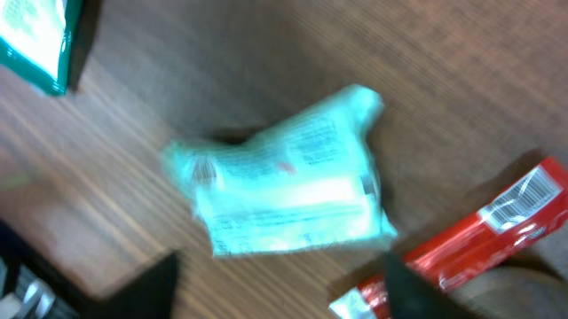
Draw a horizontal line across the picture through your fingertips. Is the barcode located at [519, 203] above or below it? Above.
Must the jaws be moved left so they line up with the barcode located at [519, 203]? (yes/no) No.
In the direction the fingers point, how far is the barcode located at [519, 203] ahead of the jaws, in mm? 43
